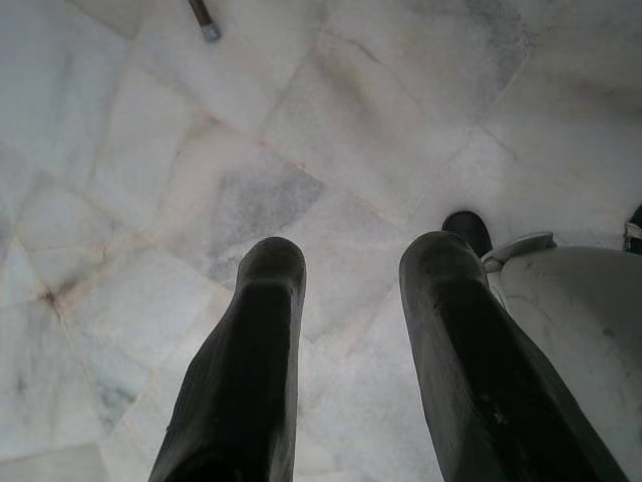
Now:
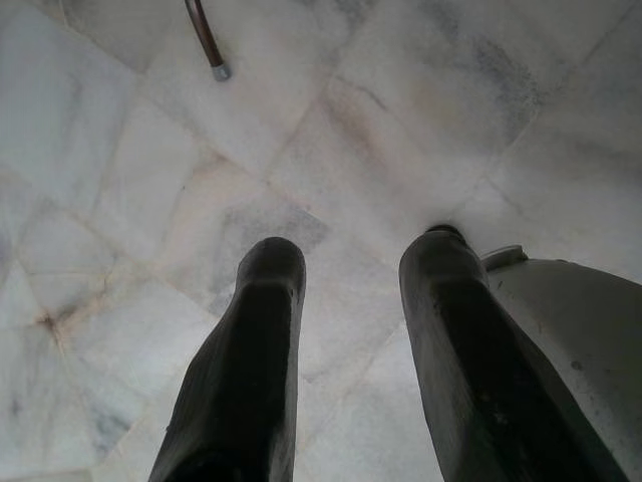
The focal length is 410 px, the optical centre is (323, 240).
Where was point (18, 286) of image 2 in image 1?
[18, 263]
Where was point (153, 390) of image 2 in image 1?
[157, 360]
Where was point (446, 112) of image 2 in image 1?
[438, 60]
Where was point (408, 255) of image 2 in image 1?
on the gripper
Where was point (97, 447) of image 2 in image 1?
[103, 421]
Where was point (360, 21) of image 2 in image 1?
out of view
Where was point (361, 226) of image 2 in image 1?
[357, 181]
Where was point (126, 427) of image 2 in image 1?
[131, 399]
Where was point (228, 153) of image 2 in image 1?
[221, 115]
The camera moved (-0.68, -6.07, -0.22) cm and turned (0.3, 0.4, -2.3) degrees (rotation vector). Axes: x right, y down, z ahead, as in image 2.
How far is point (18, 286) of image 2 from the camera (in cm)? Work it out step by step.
Same point in image 1: (18, 263)
Lens distortion: small
Without the rotation = (18, 263) rotated by (-0.3, -0.4, 2.3) degrees = (13, 253)
Parallax in y = 253 - 286 = -33 px
Pixels from centre = 253 - 240 = 13 px
Depth = (focal length * move down - pixels from centre * move ahead) / parallax = (410 * (-6.07) - 13 * (-0.22)) / (-33) = (-2488.7 - (-2.86)) / (-33) = -2485.84 / (-33) = 75.3 cm
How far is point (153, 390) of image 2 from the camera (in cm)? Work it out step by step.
Same point in image 1: (157, 360)
Lens distortion: small
Without the rotation = (157, 360) rotated by (-0.3, -0.4, 2.3) degrees = (149, 356)
Parallax in y = 356 - 390 = -34 px
Pixels from centre = 356 - 240 = 116 px
Depth = (focal length * move down - pixels from centre * move ahead) / parallax = (410 * (-6.07) - 116 * (-0.22)) / (-34) = (-2488.7 - (-25.52)) / (-34) = -2463.18 / (-34) = 72.4 cm
